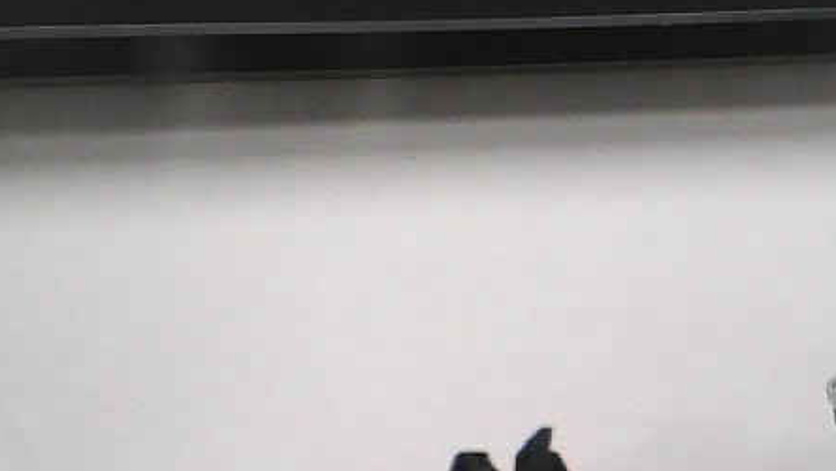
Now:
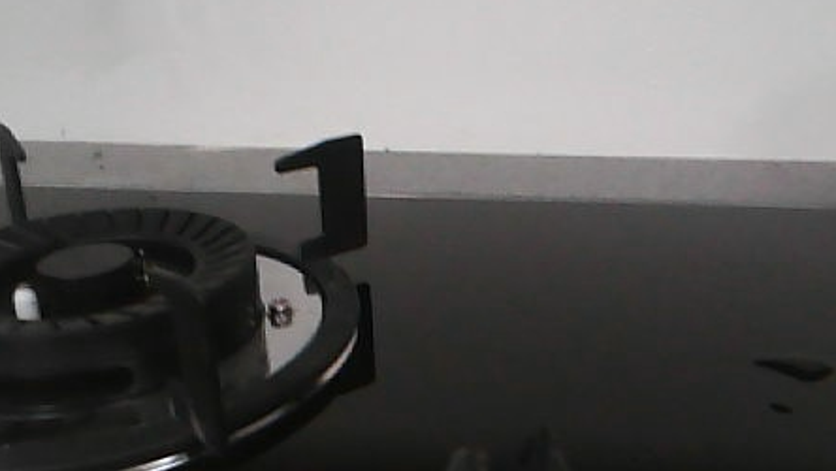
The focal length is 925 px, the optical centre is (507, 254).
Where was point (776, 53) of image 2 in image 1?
[571, 449]
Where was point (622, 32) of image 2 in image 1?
[434, 443]
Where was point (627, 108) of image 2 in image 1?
out of view
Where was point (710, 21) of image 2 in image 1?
[511, 427]
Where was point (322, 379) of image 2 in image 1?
out of view
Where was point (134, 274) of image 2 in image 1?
out of view
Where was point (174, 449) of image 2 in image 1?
out of view
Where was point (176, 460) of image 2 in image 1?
out of view
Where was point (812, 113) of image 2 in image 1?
out of view
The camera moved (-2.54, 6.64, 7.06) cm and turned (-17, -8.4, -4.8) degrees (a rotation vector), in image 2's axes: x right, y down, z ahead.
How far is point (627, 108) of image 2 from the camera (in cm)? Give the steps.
Match in image 1: out of view, so can't triangulate
Estimated depth ≈ 54.1 cm
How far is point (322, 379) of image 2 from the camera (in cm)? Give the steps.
Match in image 1: out of view, so can't triangulate
Estimated depth ≈ 30.9 cm
